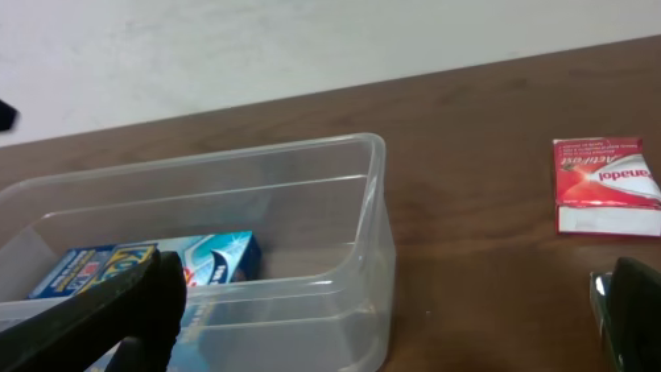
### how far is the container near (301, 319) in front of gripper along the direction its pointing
approximately 3.2 in

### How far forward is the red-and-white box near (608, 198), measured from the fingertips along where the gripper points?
approximately 7.0 in

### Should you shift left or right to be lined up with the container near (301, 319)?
left

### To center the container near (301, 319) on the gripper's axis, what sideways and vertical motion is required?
1.8 in left / 3.9 in down

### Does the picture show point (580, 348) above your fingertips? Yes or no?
no

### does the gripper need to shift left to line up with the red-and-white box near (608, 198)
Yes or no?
no

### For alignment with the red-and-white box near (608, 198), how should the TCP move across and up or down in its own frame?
5.7 in right / 3.6 in down

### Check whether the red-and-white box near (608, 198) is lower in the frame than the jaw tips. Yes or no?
no

